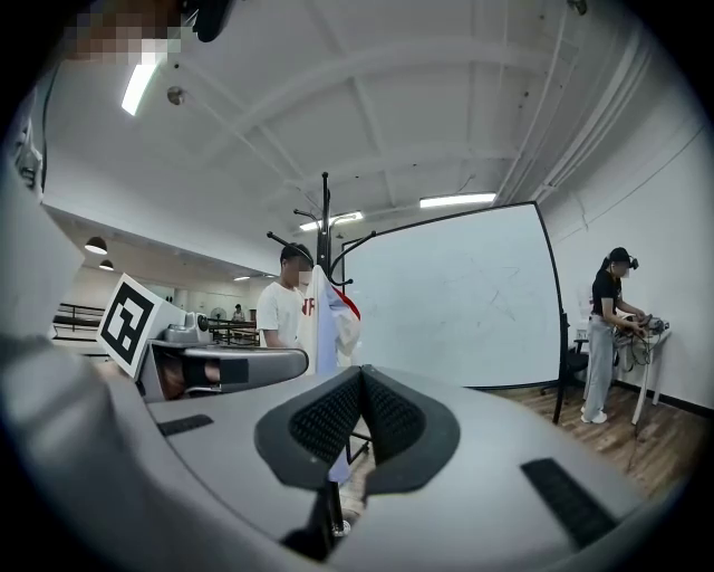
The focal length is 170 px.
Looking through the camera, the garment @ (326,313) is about 0.4 m away.
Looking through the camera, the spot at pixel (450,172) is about 2.5 m away.
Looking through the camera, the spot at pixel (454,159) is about 2.3 m away.
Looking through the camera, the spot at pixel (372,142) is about 2.1 m away.
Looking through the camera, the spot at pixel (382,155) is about 2.4 m away.
